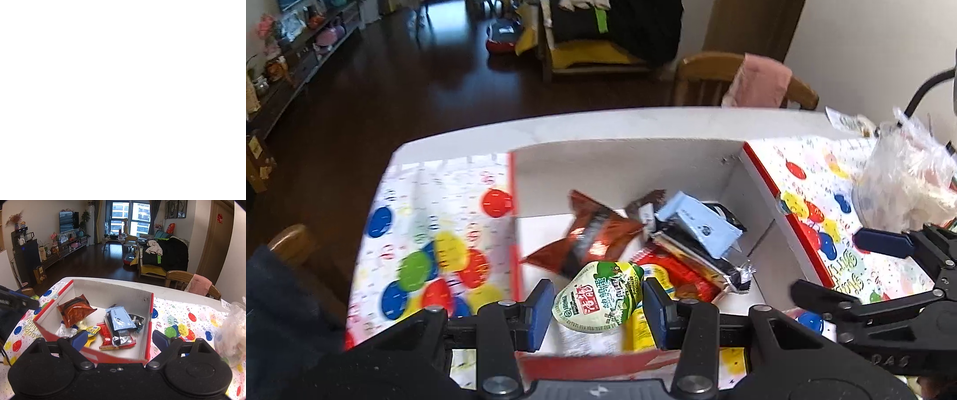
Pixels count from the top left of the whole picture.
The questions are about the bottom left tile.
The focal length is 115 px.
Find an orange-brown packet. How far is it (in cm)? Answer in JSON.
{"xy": [75, 311], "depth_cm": 28.9}
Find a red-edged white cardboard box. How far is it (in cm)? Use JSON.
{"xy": [108, 292], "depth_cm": 37.5}
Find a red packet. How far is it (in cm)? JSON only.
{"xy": [106, 335], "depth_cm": 29.8}
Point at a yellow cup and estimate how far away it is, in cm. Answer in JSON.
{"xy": [92, 330], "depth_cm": 31.8}
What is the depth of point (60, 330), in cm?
30.0
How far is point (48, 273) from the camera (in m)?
2.199
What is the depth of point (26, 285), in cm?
168.0
